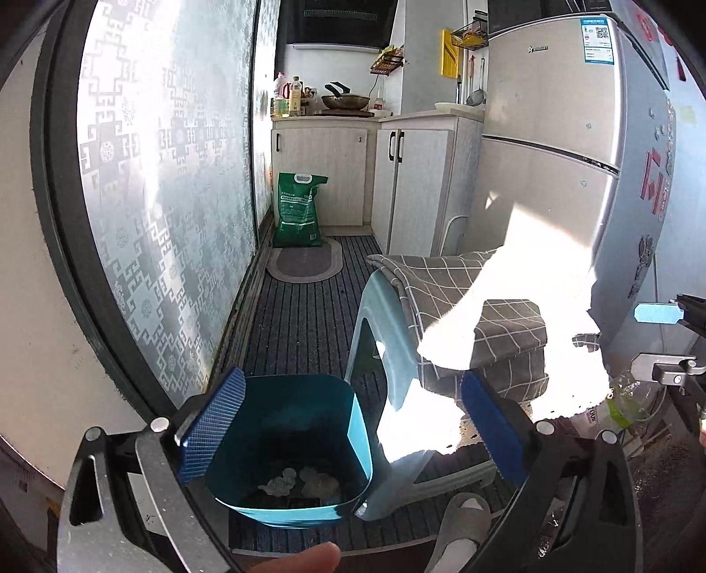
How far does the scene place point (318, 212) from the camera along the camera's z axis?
60.72 inches

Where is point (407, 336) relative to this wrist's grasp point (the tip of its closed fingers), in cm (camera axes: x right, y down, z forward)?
(6.3, 1.5, 16.2)

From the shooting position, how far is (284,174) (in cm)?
136.3

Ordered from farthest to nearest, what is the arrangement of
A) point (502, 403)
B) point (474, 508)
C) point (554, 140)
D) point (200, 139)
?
1. point (200, 139)
2. point (474, 508)
3. point (554, 140)
4. point (502, 403)

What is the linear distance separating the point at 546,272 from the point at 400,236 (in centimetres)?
73.2

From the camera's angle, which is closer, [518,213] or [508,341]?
[508,341]

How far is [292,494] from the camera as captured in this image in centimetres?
44.6

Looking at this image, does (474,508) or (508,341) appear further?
(474,508)

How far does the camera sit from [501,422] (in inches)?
2.84

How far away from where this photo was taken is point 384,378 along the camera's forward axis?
0.761m

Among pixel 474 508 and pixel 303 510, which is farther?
pixel 474 508

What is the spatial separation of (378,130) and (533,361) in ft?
4.708

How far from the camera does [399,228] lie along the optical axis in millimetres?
1083

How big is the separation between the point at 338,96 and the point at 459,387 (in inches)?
63.86

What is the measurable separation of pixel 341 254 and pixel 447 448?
1.257 metres

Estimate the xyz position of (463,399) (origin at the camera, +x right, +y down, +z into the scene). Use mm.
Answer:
(48, 46, 102)

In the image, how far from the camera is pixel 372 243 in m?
1.574

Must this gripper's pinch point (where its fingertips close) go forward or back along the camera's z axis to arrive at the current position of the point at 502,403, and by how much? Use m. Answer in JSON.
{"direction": "back", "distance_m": 0.052}

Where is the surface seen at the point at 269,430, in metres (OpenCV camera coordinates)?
(-0.158, 0.274, 0.467)

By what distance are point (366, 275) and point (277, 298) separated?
16.62 inches

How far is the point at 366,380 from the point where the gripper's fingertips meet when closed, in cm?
66.5

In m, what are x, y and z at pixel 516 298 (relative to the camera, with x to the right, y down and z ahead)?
(0.239, 0.010, 0.339)

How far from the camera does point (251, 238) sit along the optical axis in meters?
1.034

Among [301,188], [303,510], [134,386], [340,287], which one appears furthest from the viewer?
[301,188]

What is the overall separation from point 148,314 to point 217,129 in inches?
20.49

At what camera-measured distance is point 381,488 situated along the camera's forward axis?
34.3cm

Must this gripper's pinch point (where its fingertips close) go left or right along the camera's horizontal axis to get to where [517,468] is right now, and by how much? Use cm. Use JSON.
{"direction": "right", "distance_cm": 5.1}
